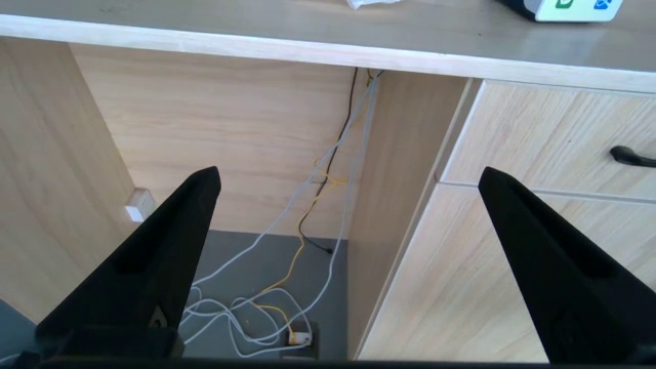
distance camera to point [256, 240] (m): 1.227
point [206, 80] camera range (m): 0.823
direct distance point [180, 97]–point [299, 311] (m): 0.709
